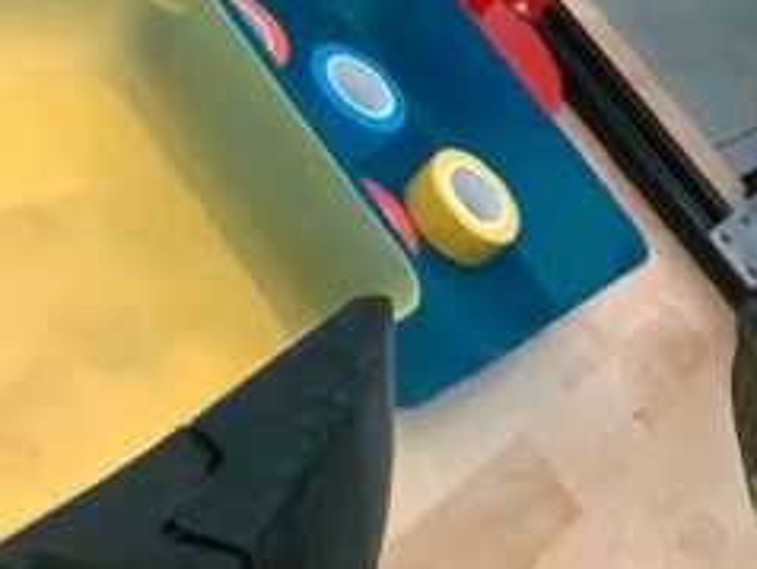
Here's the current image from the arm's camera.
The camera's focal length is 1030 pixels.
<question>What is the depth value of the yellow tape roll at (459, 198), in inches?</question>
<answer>21.5 in.</answer>
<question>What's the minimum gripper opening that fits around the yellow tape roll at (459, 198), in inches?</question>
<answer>2.4 in</answer>
